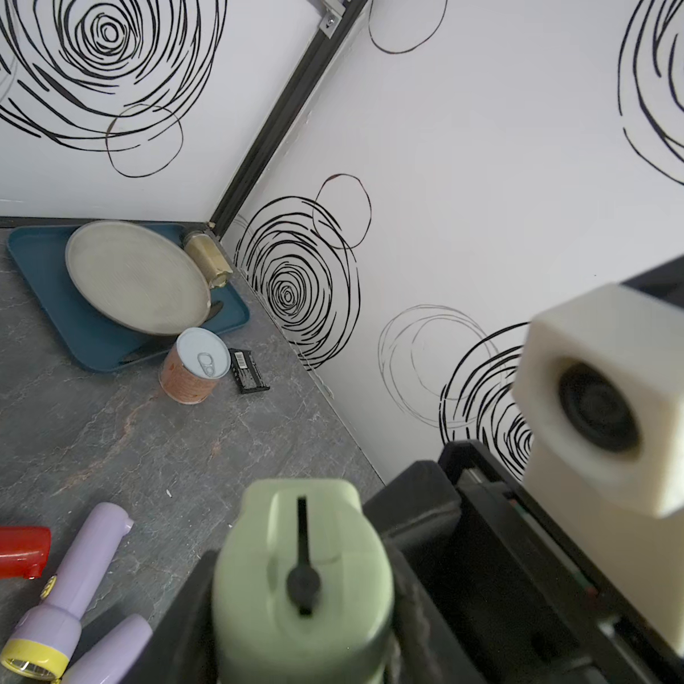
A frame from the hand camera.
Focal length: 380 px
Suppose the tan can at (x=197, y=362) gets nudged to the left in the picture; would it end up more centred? no
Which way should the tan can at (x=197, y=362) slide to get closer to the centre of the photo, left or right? right
